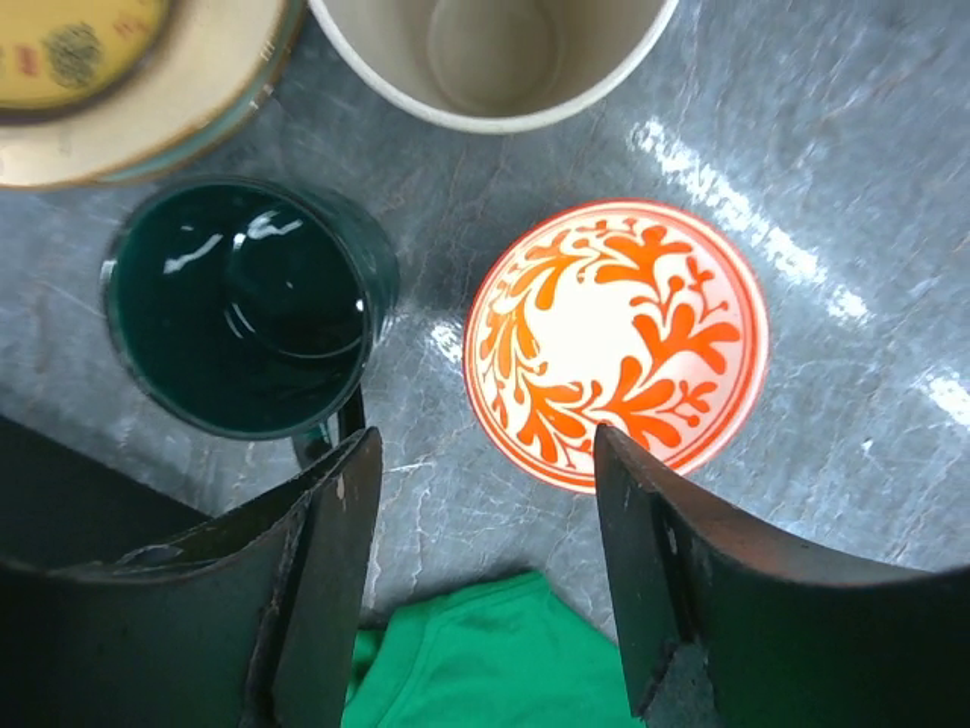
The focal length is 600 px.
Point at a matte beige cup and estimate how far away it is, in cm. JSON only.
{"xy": [487, 67], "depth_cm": 24.8}
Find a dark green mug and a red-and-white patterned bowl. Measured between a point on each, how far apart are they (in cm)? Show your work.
Dark green mug: at (250, 291), depth ≈ 27.0 cm
Red-and-white patterned bowl: at (622, 317), depth ≈ 26.2 cm
Gap in the image plane ≈ 16.8 cm
Depth gap = 27.0 − 26.2 = 0.8 cm
Straight-line distance = √(gap in the image plane² + depth gap²) = √(16.8² + 0.8²) = 16.8 cm
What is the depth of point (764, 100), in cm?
25.1
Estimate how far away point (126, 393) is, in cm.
29.1
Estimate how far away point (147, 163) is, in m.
0.23
